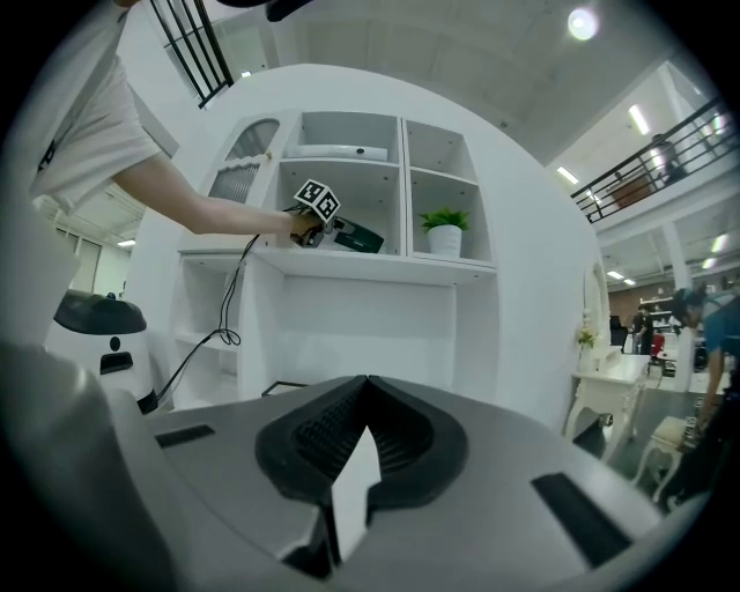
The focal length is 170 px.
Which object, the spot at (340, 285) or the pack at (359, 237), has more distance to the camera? the spot at (340, 285)
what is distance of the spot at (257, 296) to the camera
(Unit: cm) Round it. about 43 cm
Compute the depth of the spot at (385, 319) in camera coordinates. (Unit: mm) about 637 mm
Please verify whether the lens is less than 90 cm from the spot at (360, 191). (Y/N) Y
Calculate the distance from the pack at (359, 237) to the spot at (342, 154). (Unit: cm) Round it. about 28 cm
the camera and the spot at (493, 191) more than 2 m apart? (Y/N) N
